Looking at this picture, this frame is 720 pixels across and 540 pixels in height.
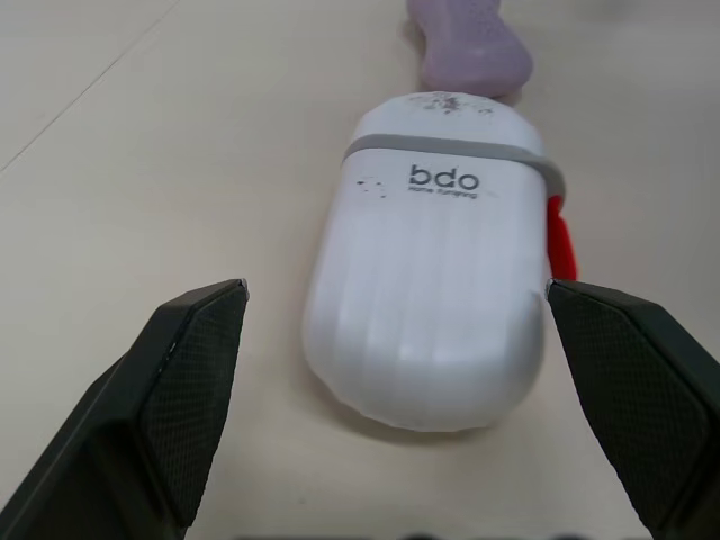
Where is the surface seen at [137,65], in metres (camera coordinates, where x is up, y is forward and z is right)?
(0.107, 0.233, -0.121)

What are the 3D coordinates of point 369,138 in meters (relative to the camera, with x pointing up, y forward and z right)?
(0.039, 0.135, 0.002)

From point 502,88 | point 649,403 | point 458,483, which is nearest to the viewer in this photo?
point 649,403

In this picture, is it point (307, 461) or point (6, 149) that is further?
point (6, 149)

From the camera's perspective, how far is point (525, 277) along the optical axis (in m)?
0.106

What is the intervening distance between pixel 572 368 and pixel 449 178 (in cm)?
5.8

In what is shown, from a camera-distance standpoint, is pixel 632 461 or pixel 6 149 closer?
pixel 632 461

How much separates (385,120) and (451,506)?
10.8 centimetres

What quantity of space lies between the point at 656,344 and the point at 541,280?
1.75 inches

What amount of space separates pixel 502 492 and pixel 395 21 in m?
0.226

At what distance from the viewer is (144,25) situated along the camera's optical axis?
261 mm

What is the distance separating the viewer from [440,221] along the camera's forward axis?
11.4cm

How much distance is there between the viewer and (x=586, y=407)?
0.086 m

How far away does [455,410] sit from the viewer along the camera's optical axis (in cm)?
9.5

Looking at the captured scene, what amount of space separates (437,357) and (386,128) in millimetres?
74

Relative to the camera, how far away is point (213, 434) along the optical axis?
0.079m

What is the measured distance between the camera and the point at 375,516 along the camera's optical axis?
0.098m

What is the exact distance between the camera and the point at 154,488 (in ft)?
0.201

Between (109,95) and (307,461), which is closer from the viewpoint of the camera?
(307,461)

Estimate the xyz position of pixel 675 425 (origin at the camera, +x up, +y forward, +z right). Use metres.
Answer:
(-0.023, 0.062, 0.044)

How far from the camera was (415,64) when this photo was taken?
208 mm

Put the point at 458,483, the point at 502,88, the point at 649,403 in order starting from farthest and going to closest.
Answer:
the point at 502,88, the point at 458,483, the point at 649,403
